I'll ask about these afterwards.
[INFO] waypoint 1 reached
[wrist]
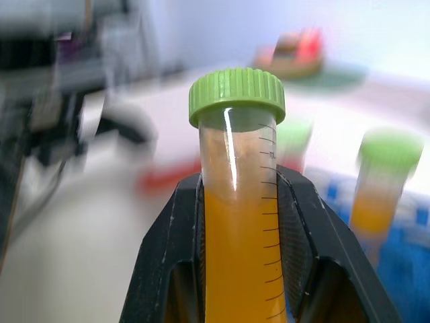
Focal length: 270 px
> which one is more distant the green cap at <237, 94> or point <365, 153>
point <365, 153>
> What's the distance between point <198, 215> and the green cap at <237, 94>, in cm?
3.7
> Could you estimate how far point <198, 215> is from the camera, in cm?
7.3
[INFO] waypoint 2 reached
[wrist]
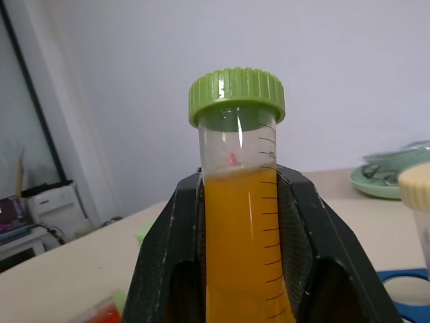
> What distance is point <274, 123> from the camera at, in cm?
8.6
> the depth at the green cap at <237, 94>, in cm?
7.6
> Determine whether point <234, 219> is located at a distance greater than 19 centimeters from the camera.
No
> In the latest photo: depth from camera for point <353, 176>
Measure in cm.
48.5
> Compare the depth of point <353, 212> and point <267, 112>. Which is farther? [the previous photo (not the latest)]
point <353, 212>
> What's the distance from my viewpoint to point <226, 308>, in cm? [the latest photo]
7.9
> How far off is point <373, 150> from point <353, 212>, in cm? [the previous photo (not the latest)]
5.0
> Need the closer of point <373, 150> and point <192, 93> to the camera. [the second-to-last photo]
point <192, 93>
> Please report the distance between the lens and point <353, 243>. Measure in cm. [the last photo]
6.0
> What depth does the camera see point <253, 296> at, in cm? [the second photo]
7.7
